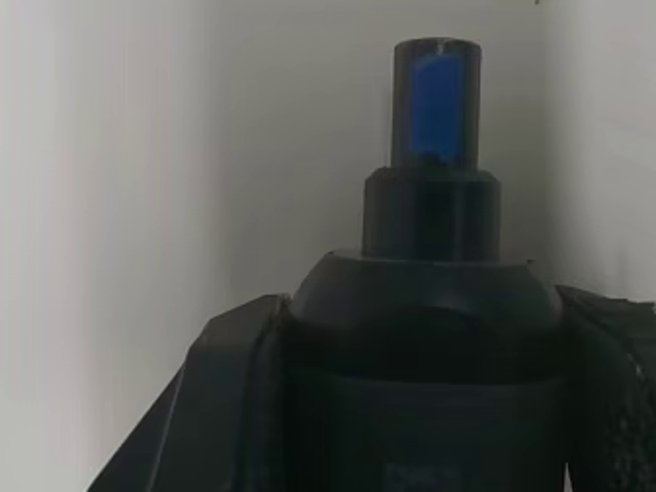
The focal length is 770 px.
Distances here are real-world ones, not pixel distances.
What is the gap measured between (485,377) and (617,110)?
48mm

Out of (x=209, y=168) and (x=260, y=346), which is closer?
(x=260, y=346)

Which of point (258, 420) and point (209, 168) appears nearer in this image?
point (258, 420)

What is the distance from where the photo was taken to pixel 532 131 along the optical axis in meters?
0.105

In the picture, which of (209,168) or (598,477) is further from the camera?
(209,168)

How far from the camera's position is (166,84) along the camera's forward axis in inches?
4.73

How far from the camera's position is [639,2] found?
105mm

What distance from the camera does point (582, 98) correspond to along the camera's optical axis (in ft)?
0.346

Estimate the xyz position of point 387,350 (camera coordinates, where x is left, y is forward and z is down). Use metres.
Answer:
(-0.006, 0.080, 0.011)

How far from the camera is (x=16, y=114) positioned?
0.127 metres

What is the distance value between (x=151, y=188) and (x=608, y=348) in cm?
7.4

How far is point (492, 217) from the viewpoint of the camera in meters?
0.093

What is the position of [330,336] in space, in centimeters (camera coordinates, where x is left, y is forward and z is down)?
(0.0, 8.3, 1.0)

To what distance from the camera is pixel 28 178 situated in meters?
0.127

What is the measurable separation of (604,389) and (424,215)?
0.089 feet

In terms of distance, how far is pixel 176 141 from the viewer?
12.0cm

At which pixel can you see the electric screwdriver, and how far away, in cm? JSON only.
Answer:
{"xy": [424, 362], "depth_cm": 7.9}
